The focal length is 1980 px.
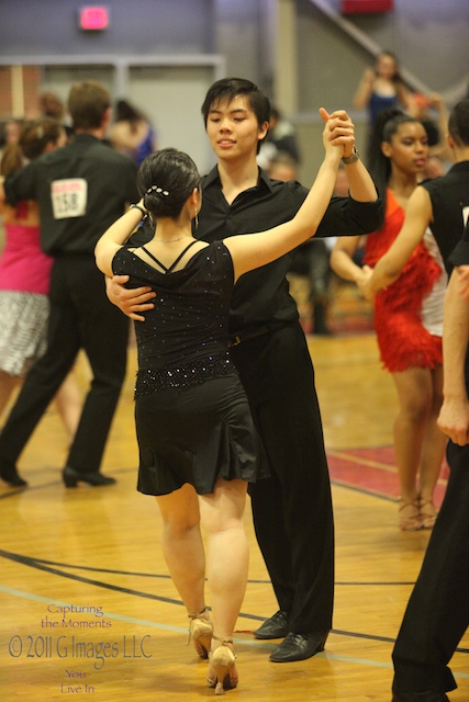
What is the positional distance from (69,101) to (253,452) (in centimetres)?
524

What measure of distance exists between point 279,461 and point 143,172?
1.15m

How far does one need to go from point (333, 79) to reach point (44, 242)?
16.5 meters

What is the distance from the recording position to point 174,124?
26.7 meters

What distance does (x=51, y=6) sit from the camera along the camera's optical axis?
25925 mm

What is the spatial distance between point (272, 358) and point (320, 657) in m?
0.96

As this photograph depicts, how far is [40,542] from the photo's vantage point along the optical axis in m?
8.74

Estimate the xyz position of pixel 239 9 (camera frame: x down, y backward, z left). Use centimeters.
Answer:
(-454, -2623, -7)

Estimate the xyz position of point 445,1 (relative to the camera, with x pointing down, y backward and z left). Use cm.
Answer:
(-472, -2668, -284)

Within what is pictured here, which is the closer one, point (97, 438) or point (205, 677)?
point (205, 677)

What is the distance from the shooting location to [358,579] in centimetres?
766

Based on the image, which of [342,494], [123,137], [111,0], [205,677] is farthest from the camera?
[111,0]

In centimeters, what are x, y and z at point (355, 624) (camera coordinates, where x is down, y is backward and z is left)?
(93, -675, -41)

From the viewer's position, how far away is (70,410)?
453 inches

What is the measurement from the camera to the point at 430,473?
8808 mm

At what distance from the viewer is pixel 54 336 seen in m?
10.5

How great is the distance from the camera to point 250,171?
20.6ft

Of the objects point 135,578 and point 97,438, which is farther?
point 97,438

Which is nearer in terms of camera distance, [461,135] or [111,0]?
[461,135]

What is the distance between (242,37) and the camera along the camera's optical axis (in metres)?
26.4

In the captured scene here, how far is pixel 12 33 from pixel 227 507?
20.9 m

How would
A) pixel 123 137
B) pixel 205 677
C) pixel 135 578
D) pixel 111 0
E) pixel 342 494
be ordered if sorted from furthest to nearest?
pixel 111 0, pixel 123 137, pixel 342 494, pixel 135 578, pixel 205 677

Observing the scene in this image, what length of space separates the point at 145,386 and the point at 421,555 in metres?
2.75
